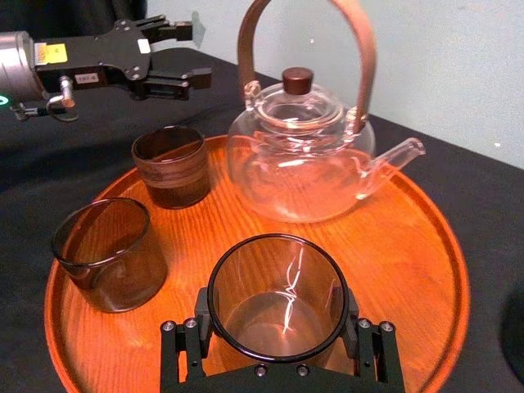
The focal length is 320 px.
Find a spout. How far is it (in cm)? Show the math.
Location: (394, 160)
Edges: (362, 183), (420, 140)
Span in pixels = √((420 − 362)² + (183 − 140)²) = 72 px
Physical span ≈ 5.7 cm
Depth = focal length × physical span ÷ span in pixels = 320 × 5.7 ÷ 72 = 25.3 cm
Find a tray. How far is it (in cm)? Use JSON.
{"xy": [395, 249], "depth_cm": 27.3}
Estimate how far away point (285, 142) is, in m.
0.268
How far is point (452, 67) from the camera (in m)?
0.371
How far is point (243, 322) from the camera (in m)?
0.191
